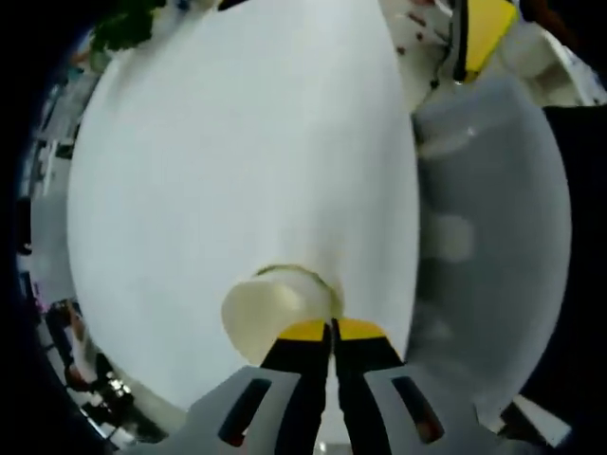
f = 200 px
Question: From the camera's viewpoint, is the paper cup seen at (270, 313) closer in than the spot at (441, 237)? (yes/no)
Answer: Yes.

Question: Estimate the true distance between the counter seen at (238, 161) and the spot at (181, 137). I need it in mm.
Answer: The distance from the counter seen at (238, 161) to the spot at (181, 137) is 123 mm.

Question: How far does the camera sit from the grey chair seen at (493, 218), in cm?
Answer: The range from the camera to the grey chair seen at (493, 218) is 16 cm.

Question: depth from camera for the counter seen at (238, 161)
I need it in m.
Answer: From the lens, the counter seen at (238, 161) is about 0.22 m away.

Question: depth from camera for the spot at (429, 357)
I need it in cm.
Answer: The spot at (429, 357) has a depth from the camera of 23 cm.

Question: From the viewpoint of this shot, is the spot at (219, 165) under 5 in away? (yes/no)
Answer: No.

